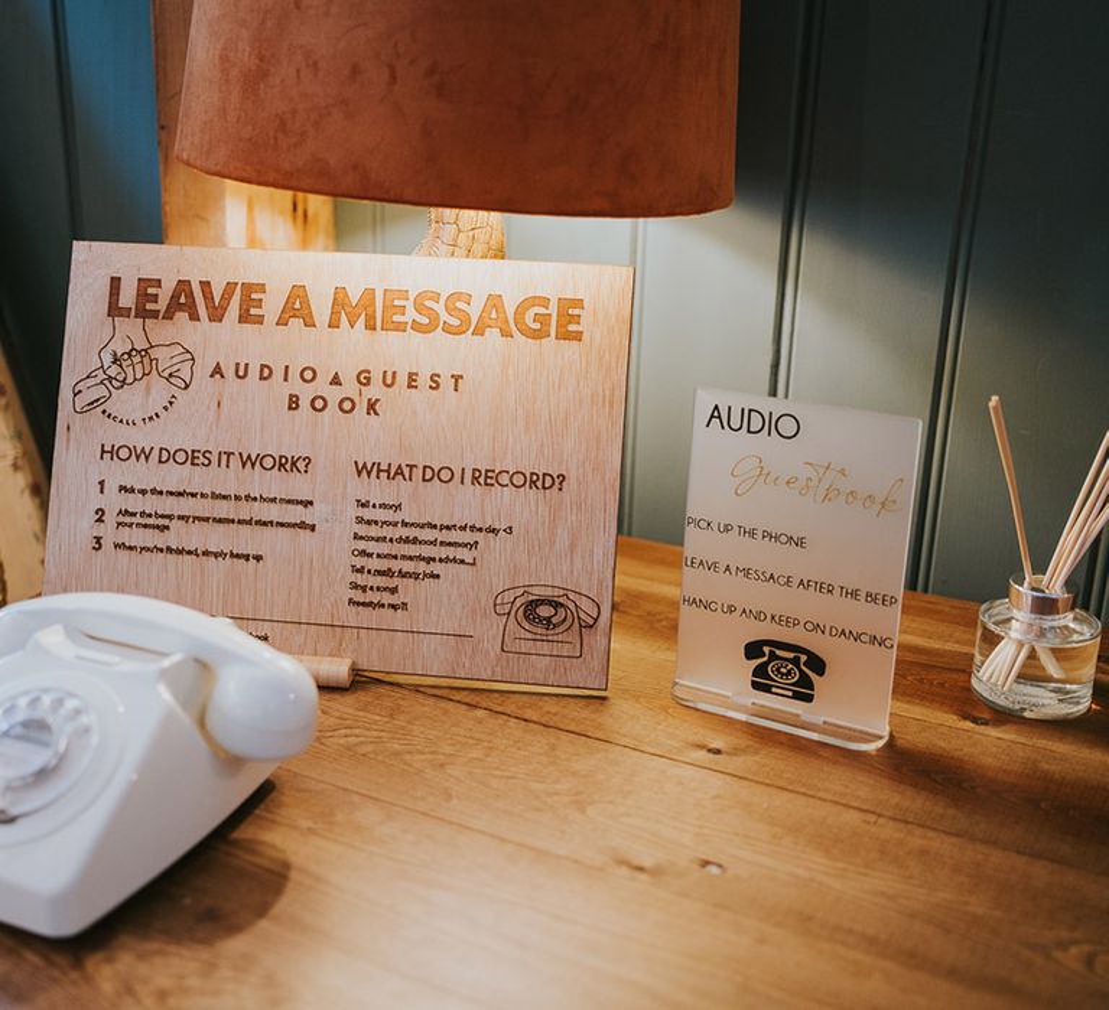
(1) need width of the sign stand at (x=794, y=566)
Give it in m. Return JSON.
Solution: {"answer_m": 0.117}
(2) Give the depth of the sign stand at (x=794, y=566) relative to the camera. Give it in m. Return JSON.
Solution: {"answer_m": 0.921}
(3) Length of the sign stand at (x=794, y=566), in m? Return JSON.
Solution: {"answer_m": 0.175}
